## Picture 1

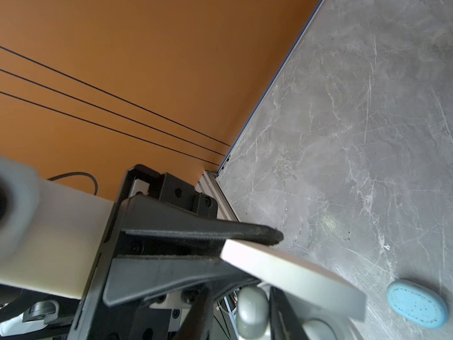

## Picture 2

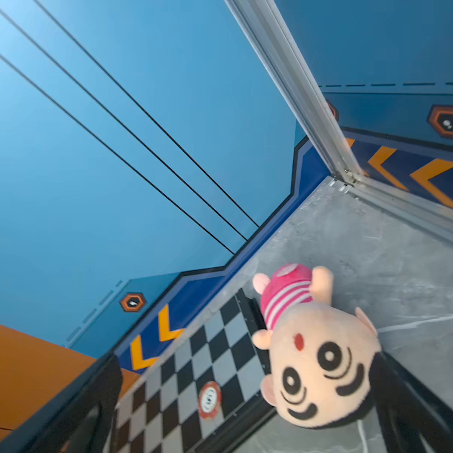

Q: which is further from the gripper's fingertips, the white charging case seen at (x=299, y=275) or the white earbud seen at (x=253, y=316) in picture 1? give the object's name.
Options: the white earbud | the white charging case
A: the white charging case
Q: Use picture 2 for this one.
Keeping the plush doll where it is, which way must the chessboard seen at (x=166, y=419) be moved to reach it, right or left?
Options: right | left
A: right
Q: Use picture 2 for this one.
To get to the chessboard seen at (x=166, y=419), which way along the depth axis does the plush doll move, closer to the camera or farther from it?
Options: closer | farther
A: farther
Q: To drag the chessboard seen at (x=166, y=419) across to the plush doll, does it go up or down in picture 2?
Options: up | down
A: up
